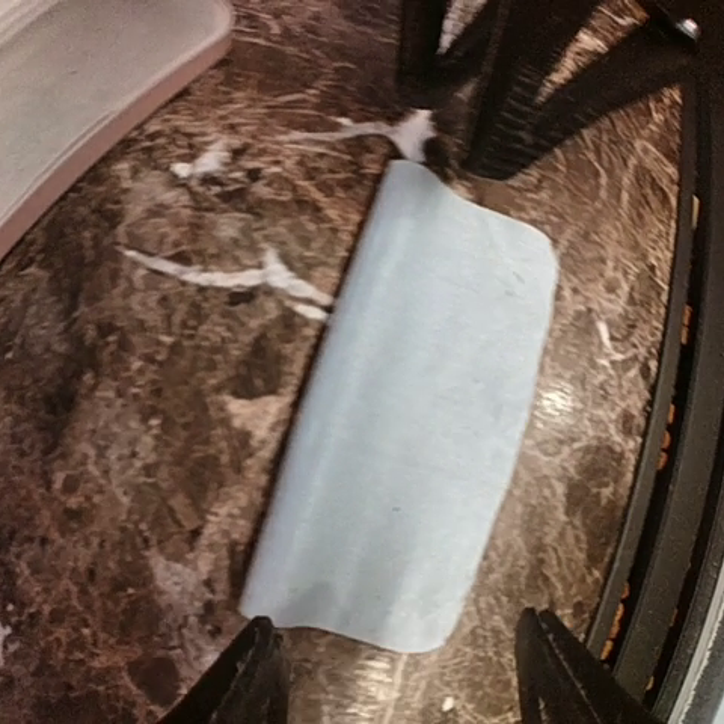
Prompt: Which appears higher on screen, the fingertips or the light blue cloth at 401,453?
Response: The light blue cloth at 401,453 is higher in the image.

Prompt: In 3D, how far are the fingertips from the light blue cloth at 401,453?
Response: The light blue cloth at 401,453 is 0.060 m away.

